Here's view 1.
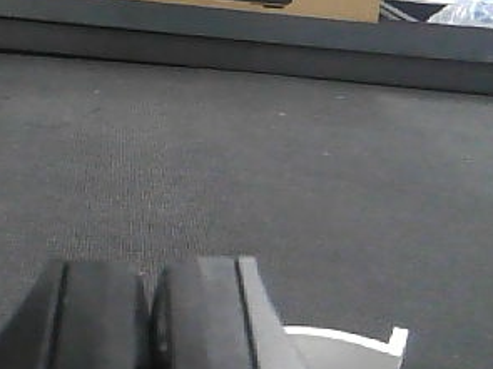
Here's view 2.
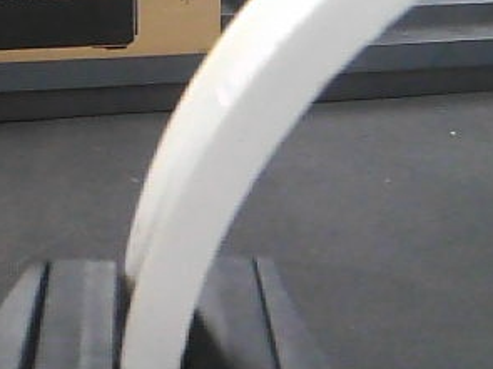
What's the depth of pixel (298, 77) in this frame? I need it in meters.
approx. 0.082 metres
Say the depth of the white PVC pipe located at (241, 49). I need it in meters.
approx. 0.084 metres
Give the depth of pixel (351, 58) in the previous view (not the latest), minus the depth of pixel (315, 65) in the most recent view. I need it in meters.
0.918 metres
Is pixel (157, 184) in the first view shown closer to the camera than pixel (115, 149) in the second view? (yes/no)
yes
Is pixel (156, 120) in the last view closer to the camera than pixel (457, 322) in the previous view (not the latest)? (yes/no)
no
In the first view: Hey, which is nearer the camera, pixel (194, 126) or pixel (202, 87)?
pixel (194, 126)
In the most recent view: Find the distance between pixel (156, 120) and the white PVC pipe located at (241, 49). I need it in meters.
approx. 0.896 metres
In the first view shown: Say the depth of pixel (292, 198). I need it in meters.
approx. 0.644 metres
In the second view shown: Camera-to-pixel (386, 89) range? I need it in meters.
approx. 1.075 metres
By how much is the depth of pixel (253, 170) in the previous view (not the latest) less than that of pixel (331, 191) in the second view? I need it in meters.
0.172 metres
